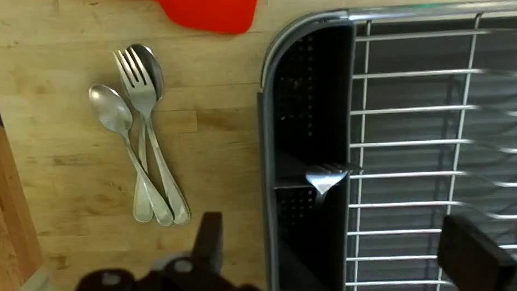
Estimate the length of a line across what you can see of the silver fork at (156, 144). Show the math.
True size ≈ 19.0 cm
Endpoints: (130, 50), (179, 223)
Size in pixels = √((179 - 130)² + (223 - 50)²) = 180 px
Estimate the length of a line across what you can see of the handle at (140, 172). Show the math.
True size ≈ 10.1 cm
Endpoints: (125, 144), (169, 224)
Size in pixels = √((169 - 125)² + (224 - 144)²) = 91 px
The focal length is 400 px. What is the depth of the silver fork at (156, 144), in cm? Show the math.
Depth = focal length × true size / size in pixels = 400 × 19.0 / 180 = 42.2 cm
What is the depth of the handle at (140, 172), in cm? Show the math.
Depth = focal length × true size / size in pixels = 400 × 10.1 / 91 = 44.4 cm
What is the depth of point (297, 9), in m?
0.37
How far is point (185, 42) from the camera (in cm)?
38.4
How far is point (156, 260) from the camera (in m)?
0.48
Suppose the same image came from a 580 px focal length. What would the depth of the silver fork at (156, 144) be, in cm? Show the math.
Depth = focal length × true size / size in pixels = 580 × 19.0 / 180 = 61.2 cm
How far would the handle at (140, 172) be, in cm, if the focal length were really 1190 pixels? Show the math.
Depth = focal length × true size / size in pixels = 1190 × 10.1 / 91 = 132.1 cm
